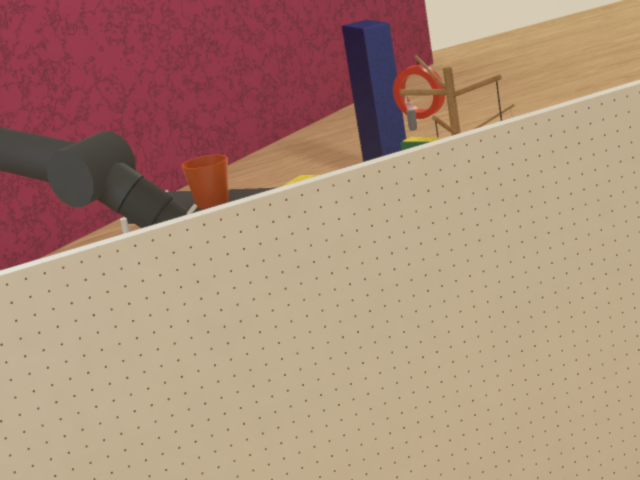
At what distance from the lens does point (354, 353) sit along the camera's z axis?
80.29 inches

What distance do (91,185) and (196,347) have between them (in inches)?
11.23

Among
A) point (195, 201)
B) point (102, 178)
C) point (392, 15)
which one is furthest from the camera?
point (392, 15)

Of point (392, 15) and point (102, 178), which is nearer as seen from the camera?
point (102, 178)

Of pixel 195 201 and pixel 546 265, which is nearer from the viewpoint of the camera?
pixel 546 265

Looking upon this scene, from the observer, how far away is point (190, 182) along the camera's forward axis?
2472 millimetres

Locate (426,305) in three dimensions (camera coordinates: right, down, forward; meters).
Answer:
(0.164, 0.101, 2.081)

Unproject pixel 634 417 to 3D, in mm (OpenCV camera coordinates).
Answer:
(541, 306, 2329)

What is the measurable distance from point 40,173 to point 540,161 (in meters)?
0.774

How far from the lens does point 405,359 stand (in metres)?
2.084

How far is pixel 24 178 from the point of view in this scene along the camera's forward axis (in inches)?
202.66

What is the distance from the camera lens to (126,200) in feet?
6.536

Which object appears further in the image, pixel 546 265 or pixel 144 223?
pixel 546 265

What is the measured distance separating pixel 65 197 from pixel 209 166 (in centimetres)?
47.9

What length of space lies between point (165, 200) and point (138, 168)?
3.697m

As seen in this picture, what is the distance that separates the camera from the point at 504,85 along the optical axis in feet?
22.079

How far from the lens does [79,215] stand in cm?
539.0

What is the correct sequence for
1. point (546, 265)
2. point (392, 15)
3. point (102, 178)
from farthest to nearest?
1. point (392, 15)
2. point (546, 265)
3. point (102, 178)

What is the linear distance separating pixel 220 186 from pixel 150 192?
48.1cm

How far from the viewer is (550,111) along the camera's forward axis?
6.928 ft

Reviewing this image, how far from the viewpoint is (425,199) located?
2040 millimetres

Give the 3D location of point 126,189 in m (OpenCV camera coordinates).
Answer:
(-0.285, -0.074, 1.990)

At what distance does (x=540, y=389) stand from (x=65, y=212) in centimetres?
341.3
